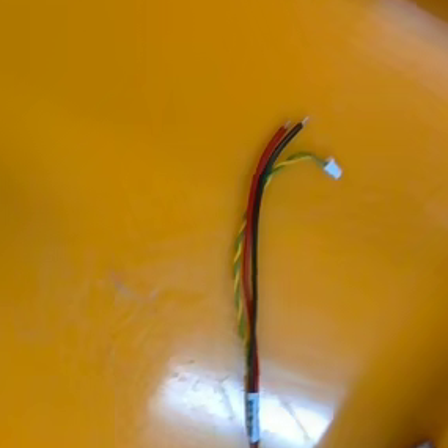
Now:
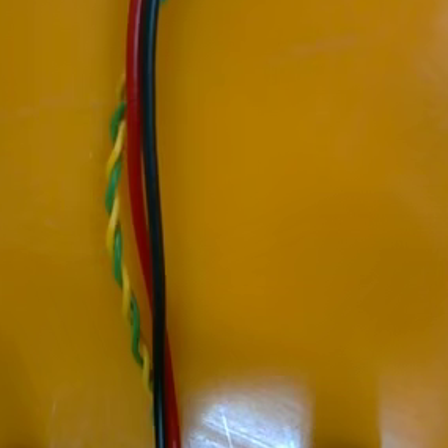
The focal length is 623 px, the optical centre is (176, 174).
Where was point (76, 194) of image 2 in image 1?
[219, 269]
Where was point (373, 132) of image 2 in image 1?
[342, 240]
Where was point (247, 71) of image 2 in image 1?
[292, 220]
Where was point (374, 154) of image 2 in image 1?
[343, 248]
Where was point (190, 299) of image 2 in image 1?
[266, 308]
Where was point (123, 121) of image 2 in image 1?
[241, 241]
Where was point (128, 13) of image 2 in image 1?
[245, 202]
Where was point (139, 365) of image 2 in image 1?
[242, 338]
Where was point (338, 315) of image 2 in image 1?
[328, 311]
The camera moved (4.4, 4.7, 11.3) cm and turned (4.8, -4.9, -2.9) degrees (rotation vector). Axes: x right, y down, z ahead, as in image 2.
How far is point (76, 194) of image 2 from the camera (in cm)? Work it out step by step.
In image 1: (219, 269)
Lens distortion: small
Corrected for the turn = (219, 269) rotated by (-4.8, 4.9, 2.9) degrees = (268, 328)
Disparity in x = 268 - 76 = 192 px
Pixels from centre = 268 - 176 = 92 px
Depth = (focal length * move right - pixels from centre * move ahead) / disparity = (623 * 4.4 - 92 * 11.3) / 192 = (2741.2 - 1039.6) / 192 = 1701.6 / 192 = 8.9 cm
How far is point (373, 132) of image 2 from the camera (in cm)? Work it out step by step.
In image 1: (342, 240)
Lens distortion: small
Corrected for the turn = (342, 240) rotated by (-4.8, 4.9, 2.9) degrees = (398, 306)
Disparity in y = 306 - 132 = 174 px
Pixels from centre = 306 - 174 = 132 px
Depth = (focal length * move down - pixels from centre * move ahead) / disparity = (623 * 4.7 - 132 * 11.3) / 174 = (2928.1 - 1491.6) / 174 = 1436.5 / 174 = 8.3 cm
